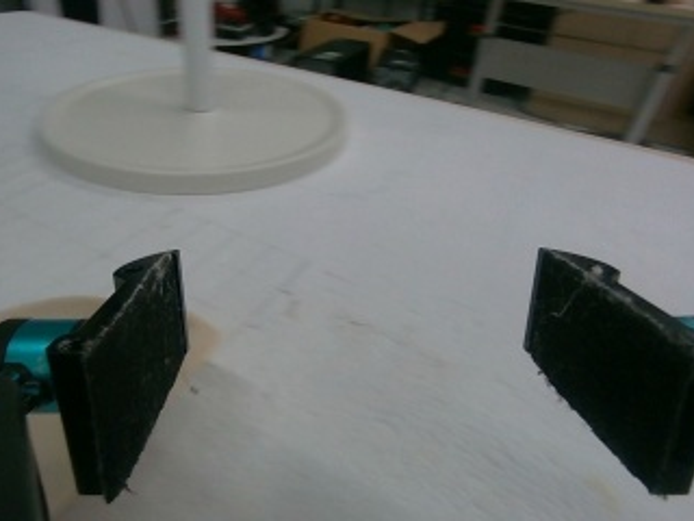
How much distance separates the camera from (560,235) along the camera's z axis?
9.98 inches

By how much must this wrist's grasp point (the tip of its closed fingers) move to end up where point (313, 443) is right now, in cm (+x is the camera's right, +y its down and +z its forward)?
(-1.0, 4.9, 2.8)

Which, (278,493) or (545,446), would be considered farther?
(545,446)

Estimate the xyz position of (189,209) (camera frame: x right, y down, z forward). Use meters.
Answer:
(-0.081, -0.026, 0.238)

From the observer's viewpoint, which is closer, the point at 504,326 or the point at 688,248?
the point at 504,326

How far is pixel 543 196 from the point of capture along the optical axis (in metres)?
0.289

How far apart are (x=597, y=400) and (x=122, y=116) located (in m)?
0.312

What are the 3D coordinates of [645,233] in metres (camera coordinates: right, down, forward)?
(0.159, -0.015, 0.265)

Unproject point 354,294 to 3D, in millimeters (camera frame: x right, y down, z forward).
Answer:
(3, 14, 198)

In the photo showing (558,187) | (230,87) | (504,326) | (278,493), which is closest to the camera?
(278,493)

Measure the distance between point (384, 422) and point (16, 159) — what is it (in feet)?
0.856

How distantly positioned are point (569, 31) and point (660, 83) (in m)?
0.503

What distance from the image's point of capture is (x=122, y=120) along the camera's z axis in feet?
0.962

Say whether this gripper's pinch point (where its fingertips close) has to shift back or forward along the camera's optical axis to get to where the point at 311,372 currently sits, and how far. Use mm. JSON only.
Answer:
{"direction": "forward", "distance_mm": 49}

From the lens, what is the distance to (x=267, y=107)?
0.336 metres

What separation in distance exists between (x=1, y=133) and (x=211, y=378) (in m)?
0.256

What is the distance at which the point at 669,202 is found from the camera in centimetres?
29.8

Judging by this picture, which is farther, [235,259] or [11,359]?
[235,259]

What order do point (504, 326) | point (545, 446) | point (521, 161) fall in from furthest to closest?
point (521, 161)
point (504, 326)
point (545, 446)

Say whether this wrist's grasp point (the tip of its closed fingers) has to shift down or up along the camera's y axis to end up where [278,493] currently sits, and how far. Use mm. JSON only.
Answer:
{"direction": "down", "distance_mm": 57}

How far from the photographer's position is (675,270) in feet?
0.782

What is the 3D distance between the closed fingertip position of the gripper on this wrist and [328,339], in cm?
6.7

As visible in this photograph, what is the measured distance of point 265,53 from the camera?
2783 mm

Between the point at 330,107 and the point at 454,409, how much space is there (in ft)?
0.827

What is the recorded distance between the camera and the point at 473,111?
403 millimetres

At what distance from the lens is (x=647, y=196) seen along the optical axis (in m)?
0.302

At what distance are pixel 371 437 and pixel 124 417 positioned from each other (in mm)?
91
